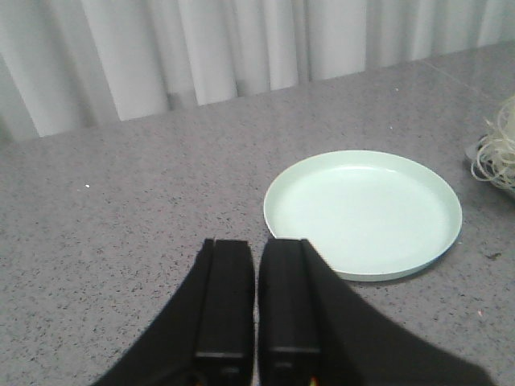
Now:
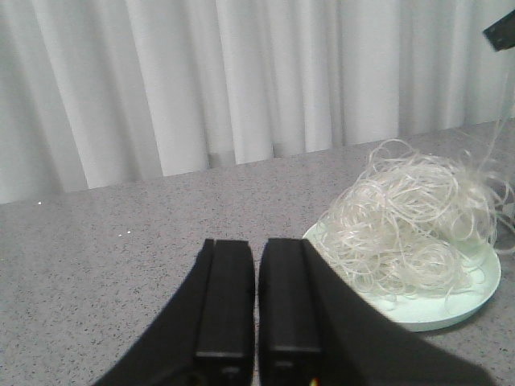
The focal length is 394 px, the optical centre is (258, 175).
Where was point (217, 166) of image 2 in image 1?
[178, 108]
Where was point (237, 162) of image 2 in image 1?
[199, 103]
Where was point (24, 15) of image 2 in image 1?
out of view
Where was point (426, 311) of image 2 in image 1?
[390, 259]
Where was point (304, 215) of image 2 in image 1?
[271, 161]
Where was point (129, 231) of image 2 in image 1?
[87, 184]
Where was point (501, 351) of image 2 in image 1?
[460, 297]
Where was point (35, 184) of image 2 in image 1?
out of view
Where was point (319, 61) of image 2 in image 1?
out of view
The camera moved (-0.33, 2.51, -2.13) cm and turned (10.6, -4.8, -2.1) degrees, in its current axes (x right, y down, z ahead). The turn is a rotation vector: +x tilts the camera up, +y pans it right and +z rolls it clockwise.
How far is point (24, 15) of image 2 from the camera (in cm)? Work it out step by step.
In image 1: out of view, so can't triangulate
Depth by eye ≈ 62.2 cm
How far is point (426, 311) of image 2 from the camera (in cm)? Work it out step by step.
In image 1: (390, 259)
Lens distortion: small
With the camera's turn undone = (390, 259) rotated by (-10.6, 4.8, 2.1) degrees = (433, 350)
Shift in y = 350 − 311 = 39 px
Pixels from centre = 350 − 175 = 175 px
Depth = (focal length × move down − pixels from centre × move ahead) ÷ shift = (394 × 2.51 − 175 × (-2.13)) ÷ 39 = (988.94 − (-372.75)) ÷ 39 = 1361.69 ÷ 39 = 34.9 cm
